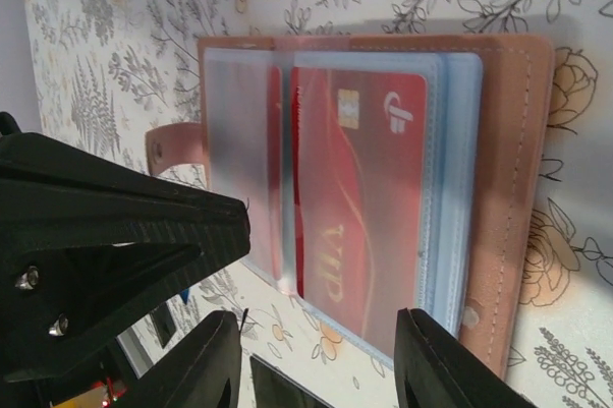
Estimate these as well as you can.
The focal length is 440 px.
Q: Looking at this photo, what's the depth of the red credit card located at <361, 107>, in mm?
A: 121
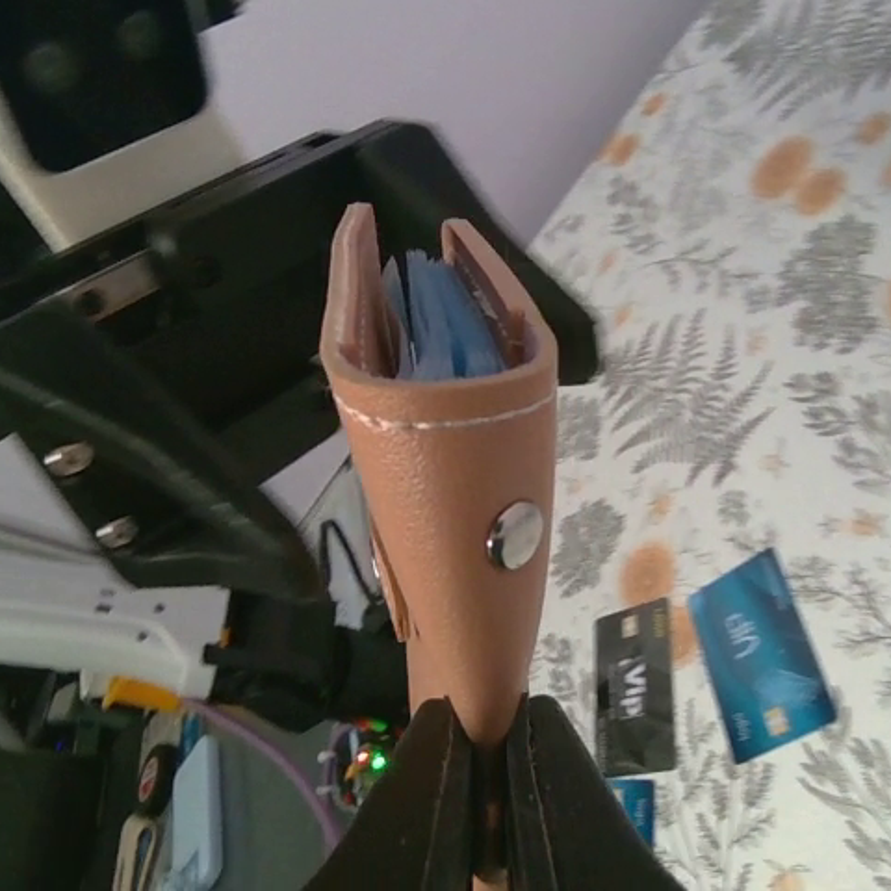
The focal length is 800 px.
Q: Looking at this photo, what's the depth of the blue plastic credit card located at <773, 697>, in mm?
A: 343
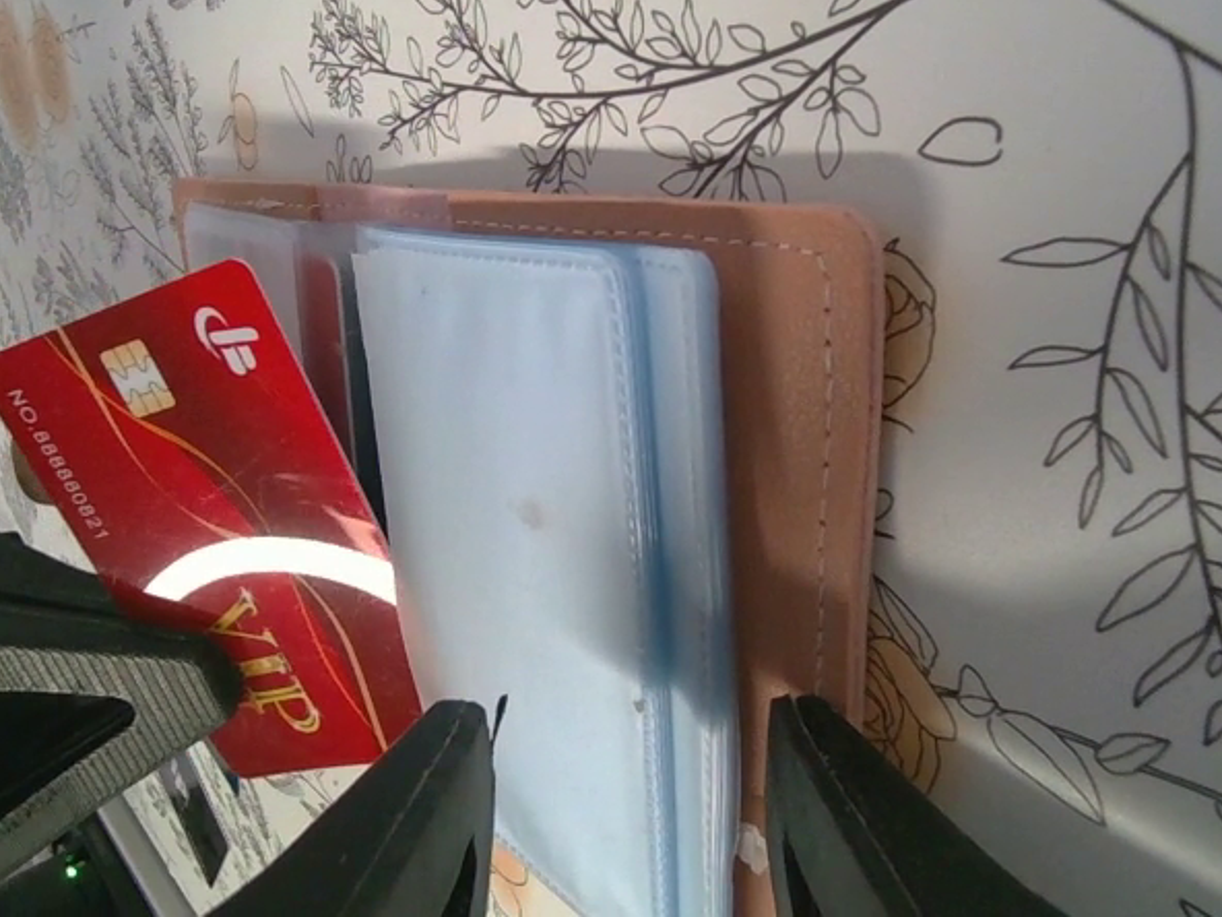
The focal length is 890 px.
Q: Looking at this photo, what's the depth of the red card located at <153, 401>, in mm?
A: 132
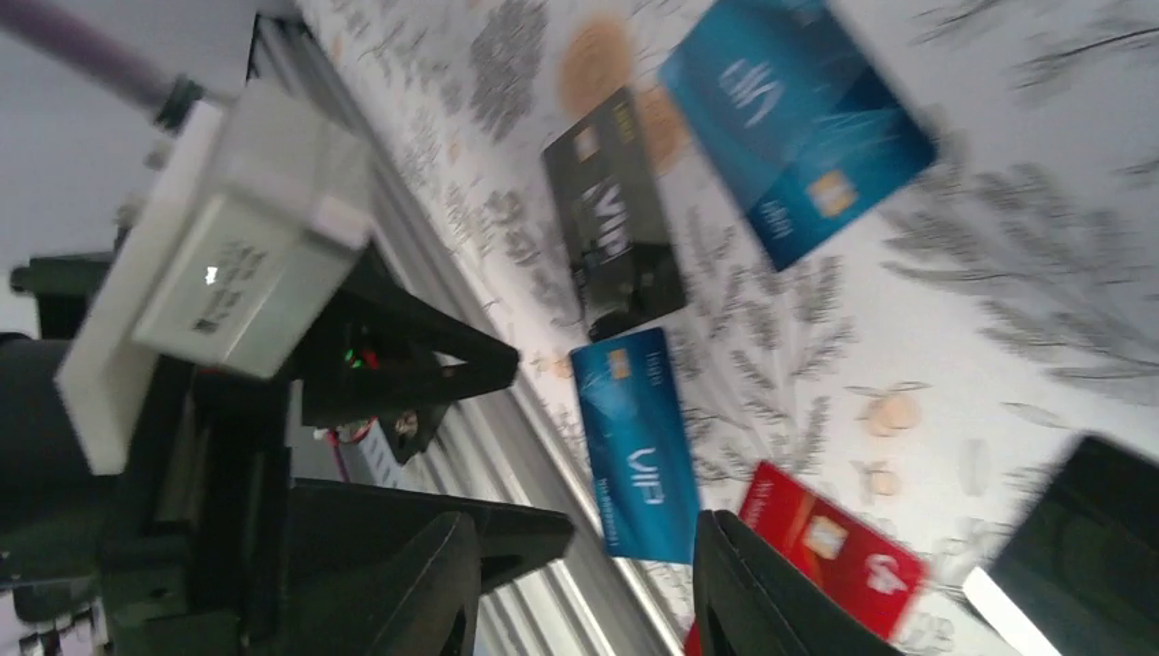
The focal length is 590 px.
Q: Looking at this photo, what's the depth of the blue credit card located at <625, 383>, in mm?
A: 225
